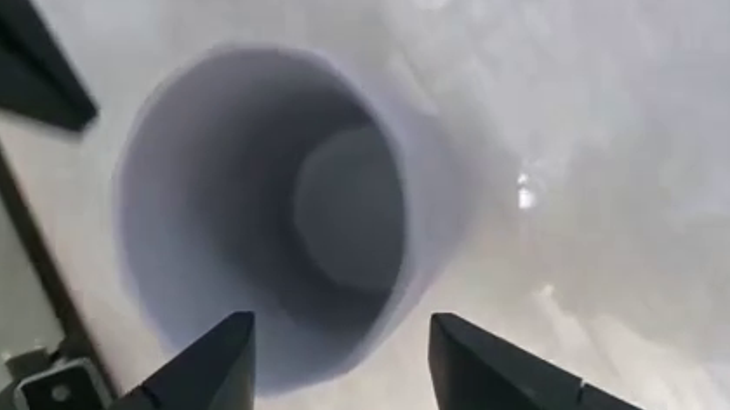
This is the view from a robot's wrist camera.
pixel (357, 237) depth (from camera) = 220 mm
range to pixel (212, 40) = 245 mm
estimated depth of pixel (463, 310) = 206 mm
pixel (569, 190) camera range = 193 mm
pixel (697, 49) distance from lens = 180 mm
